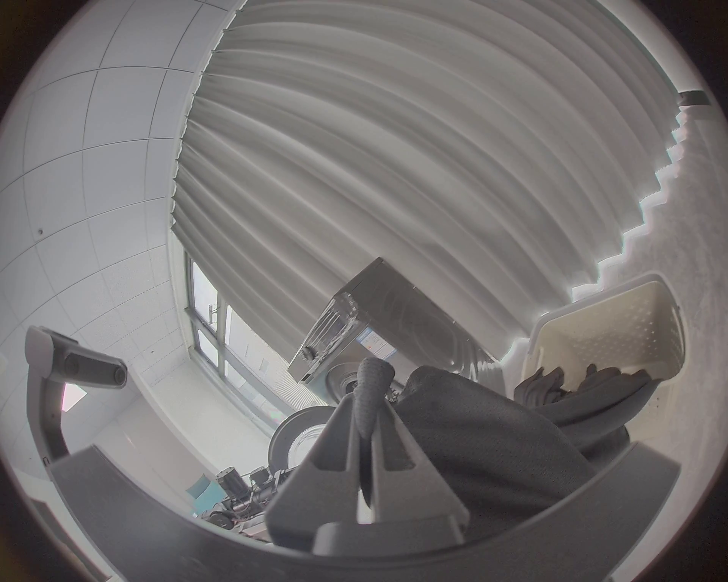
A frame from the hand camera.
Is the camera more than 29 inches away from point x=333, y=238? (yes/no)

Yes.

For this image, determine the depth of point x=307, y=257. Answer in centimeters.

Along the camera's viewing axis, point x=307, y=257 is 114.6 centimeters out.

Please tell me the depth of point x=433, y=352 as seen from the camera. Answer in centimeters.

Seen from the camera, point x=433, y=352 lies at a depth of 61.7 centimeters.

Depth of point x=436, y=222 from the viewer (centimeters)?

From the viewpoint of this photo, point x=436, y=222 is 77.0 centimeters away.

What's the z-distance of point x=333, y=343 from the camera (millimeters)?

The distance between the lens and point x=333, y=343 is 628 millimeters.

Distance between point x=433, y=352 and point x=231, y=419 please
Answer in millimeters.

Measured point to point, point x=433, y=352 and point x=231, y=419 are 4392 millimeters apart.

